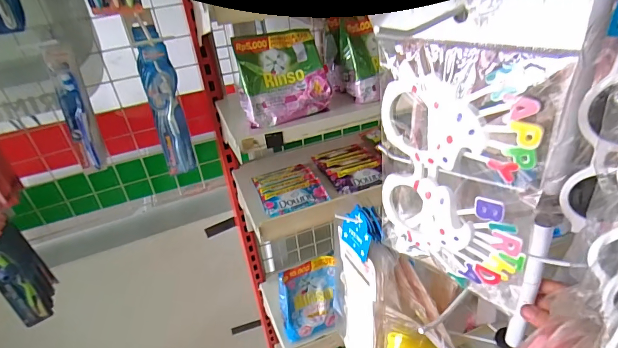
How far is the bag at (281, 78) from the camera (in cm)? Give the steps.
Edges: (276, 32), (289, 122)
Real size ≈ 14.7 cm
Size in pixels = √((289 - 276)² + (122 - 32)²) = 91 px
Focal length ≈ 380 px
Depth = focal length · real size / size in pixels = 380 · 14.7 / 91 = 61.4 cm
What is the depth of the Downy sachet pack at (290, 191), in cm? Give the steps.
Edges: (260, 199), (320, 180)
Real size ≈ 11.9 cm
Size in pixels = √((320 - 260)² + (199 - 180)²) = 63 px
Depth = focal length · real size / size in pixels = 380 · 11.9 / 63 = 71.8 cm
